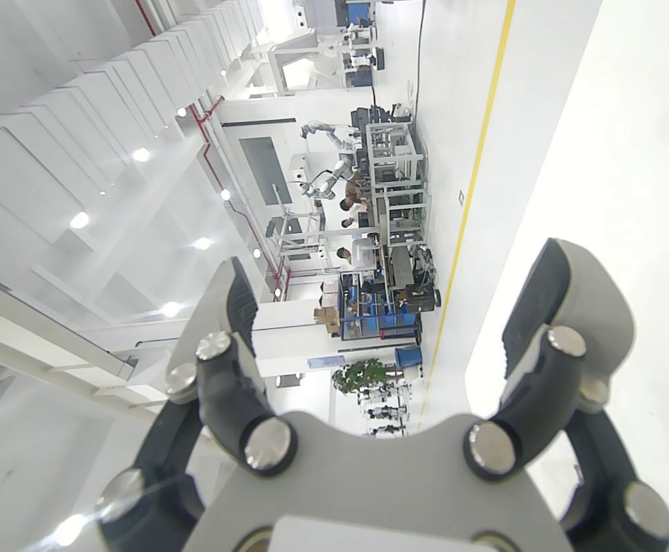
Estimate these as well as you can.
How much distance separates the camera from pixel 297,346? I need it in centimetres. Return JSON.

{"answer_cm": 623}

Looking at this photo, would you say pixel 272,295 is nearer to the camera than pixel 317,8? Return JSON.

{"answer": false}

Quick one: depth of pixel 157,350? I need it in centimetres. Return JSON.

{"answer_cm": 623}

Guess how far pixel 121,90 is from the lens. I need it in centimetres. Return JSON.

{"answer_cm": 412}

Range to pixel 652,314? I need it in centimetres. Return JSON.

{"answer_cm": 20}

